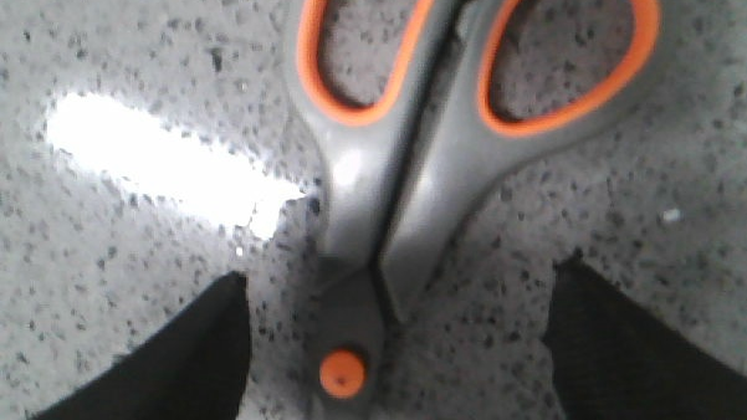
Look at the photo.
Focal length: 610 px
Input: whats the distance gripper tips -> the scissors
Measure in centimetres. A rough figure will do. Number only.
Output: 2
